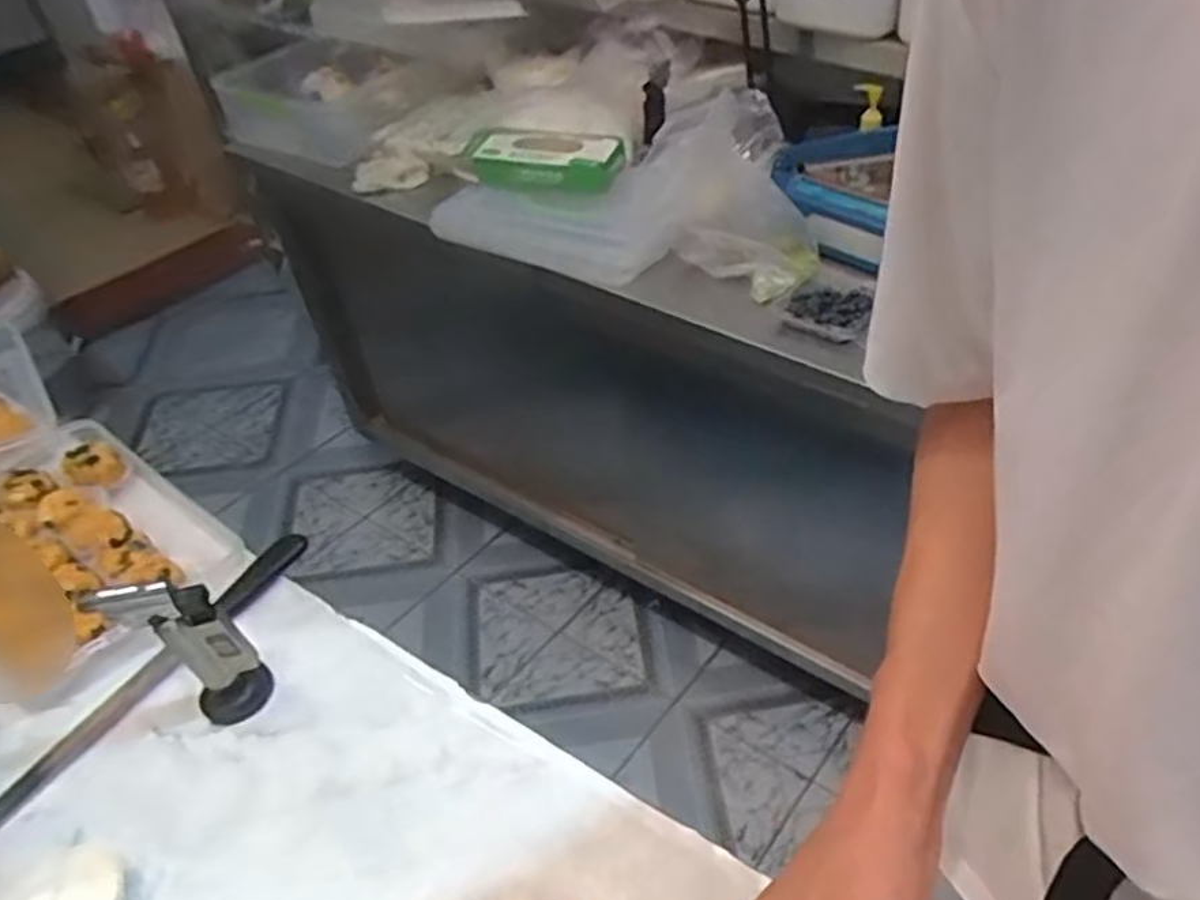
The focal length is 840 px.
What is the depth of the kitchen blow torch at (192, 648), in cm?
64.0
